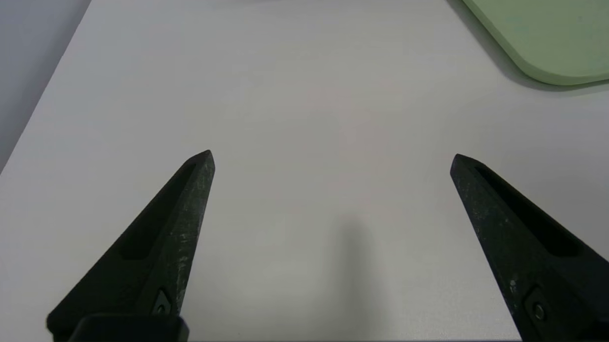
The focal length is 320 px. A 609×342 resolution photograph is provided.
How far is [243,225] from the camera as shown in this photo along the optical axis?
0.671ft

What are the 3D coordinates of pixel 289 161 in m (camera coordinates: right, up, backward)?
(-0.011, 0.007, -0.230)

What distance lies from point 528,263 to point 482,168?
0.037 m

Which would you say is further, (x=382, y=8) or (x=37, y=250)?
(x=382, y=8)

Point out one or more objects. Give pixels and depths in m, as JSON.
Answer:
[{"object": "green tray", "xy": [559, 37], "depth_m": 0.271}]

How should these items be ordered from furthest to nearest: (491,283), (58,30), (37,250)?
(58,30) → (37,250) → (491,283)

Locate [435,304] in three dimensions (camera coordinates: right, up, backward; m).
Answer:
(0.068, -0.069, -0.164)

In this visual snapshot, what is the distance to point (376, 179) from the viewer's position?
0.212 m

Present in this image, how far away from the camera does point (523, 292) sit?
0.081 m

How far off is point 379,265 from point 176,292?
0.124 meters

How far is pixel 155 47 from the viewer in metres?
0.339

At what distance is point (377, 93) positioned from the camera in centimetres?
26.0

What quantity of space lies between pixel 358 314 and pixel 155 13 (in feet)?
1.318

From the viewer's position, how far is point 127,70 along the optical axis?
0.319m

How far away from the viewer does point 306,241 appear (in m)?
0.193

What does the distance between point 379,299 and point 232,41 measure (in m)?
0.282

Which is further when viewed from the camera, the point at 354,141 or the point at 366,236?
the point at 354,141

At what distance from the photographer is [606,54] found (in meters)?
0.253
